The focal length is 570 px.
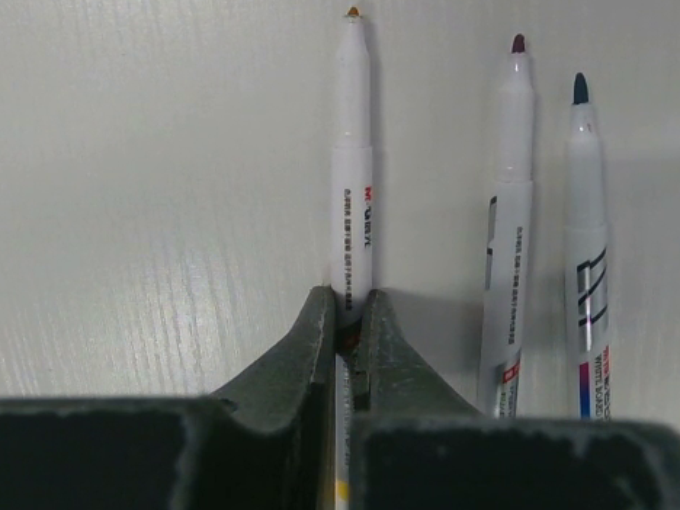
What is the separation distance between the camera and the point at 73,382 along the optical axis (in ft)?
0.546

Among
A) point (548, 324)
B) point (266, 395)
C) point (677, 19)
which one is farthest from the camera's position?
point (548, 324)

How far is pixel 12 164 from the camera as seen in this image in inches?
5.82

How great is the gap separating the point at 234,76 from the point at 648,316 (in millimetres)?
122

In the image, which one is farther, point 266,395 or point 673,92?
point 673,92

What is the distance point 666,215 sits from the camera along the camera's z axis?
0.135 m

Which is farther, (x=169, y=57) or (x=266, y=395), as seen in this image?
(x=169, y=57)

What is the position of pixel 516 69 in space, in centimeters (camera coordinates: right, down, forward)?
(4.1, -4.3, 12.7)

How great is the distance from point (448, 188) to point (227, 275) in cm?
6.1

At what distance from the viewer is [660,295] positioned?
143 millimetres

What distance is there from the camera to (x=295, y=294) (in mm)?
151

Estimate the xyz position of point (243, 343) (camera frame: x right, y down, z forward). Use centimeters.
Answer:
(-2.6, 2.4, 15.7)

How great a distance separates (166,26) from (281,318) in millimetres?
77

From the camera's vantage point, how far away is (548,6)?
0.405 ft

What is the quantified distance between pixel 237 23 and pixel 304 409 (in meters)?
0.094

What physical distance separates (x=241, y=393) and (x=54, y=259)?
95mm

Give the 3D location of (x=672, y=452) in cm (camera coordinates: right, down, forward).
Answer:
(2.0, 1.2, 3.2)

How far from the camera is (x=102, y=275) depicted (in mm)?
155

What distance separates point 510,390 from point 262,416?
9.2 centimetres

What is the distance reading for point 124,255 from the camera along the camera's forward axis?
15.2 cm

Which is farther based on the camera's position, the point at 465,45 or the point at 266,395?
the point at 465,45

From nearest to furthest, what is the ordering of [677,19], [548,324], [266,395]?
[266,395] → [677,19] → [548,324]

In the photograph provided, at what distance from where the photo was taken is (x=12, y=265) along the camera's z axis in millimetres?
157
